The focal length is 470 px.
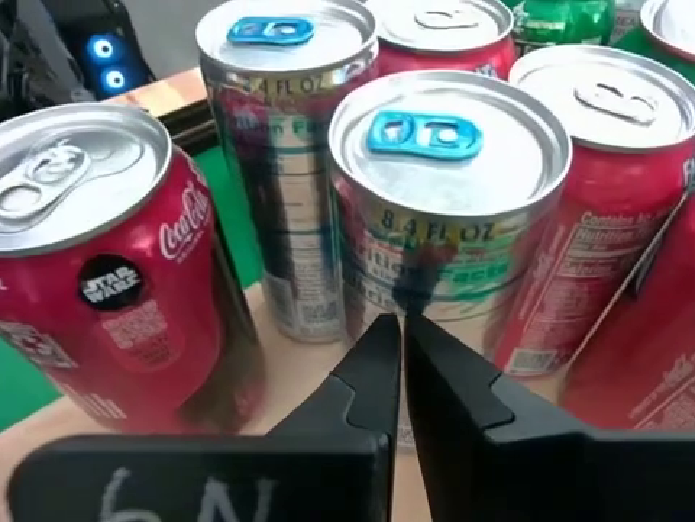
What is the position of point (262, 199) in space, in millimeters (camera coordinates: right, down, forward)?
(-27, -20, 153)

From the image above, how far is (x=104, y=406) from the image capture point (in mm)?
141

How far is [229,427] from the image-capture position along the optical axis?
0.591 feet

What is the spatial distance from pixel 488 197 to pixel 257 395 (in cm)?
13.7

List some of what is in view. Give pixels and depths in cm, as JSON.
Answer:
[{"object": "red cola can", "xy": [77, 276], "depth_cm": 10.4}]

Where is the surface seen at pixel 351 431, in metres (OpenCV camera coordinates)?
(0.001, 0.021, 0.059)

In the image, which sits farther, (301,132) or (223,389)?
(223,389)

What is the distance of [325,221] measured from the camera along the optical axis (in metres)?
0.160

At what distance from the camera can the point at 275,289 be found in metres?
0.195

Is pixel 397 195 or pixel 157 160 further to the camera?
pixel 157 160

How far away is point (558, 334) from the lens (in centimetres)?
17.0

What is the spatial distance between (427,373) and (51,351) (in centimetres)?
9.3

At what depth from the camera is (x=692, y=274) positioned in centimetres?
11.2

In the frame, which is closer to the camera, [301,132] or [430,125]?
[430,125]

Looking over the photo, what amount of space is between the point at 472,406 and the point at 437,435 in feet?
0.050

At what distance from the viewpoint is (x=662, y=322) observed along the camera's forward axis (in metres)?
0.124

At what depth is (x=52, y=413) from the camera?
8.03 inches

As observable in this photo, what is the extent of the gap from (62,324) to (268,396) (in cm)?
11.2
